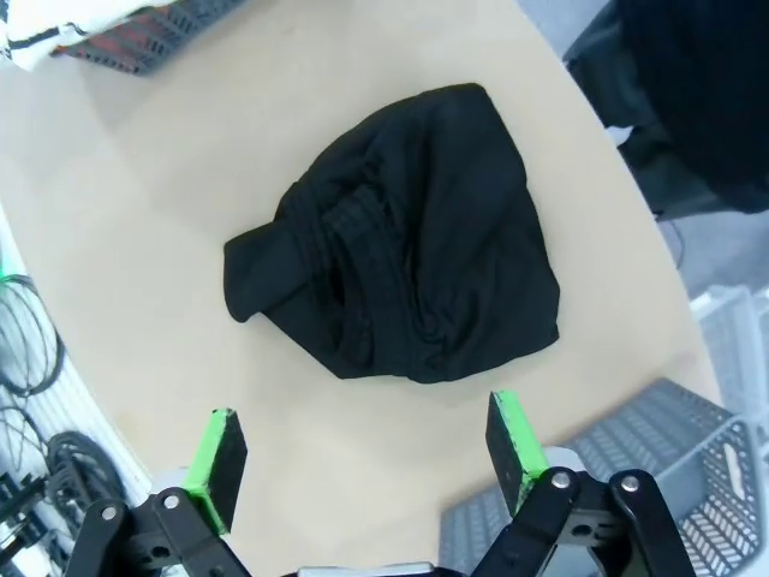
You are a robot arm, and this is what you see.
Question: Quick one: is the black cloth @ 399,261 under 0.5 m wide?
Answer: yes

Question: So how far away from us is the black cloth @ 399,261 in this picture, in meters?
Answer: 0.326

